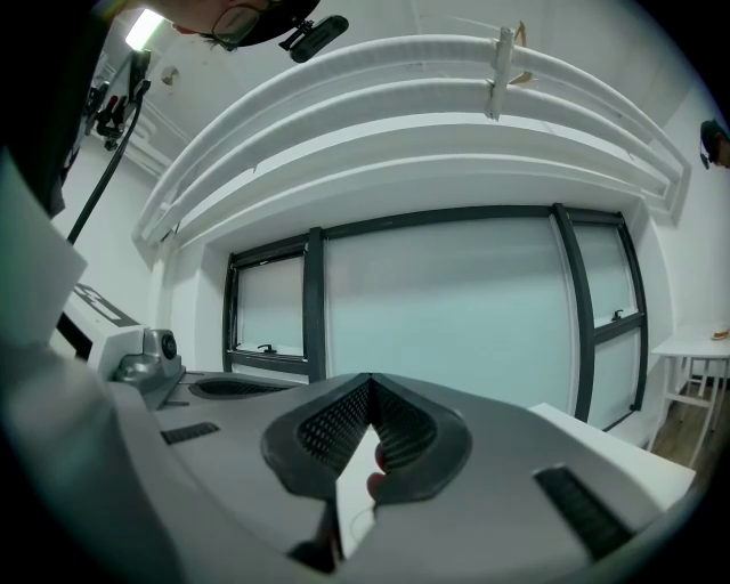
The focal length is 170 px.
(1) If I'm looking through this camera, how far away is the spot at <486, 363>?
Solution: Its depth is about 80.6 cm.
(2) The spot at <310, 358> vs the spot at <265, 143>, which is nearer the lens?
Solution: The spot at <265, 143> is the nearer one.
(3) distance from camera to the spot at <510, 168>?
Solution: It's roughly 60.2 cm from the lens.
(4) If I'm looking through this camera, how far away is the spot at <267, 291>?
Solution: Looks like 123.4 cm.
